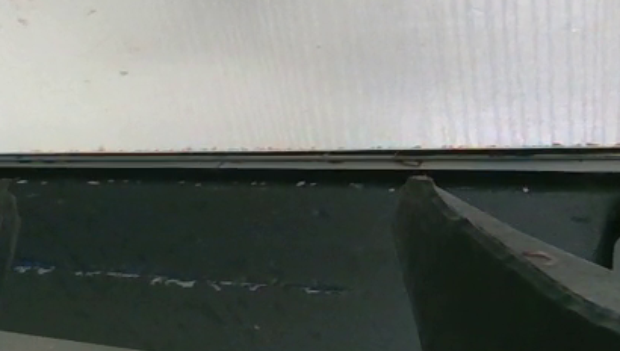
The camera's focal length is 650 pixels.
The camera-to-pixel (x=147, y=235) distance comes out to 33 cm.
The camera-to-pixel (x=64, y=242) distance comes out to 35 cm.
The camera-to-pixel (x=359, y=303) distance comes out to 33 cm.
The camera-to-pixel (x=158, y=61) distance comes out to 26 cm.
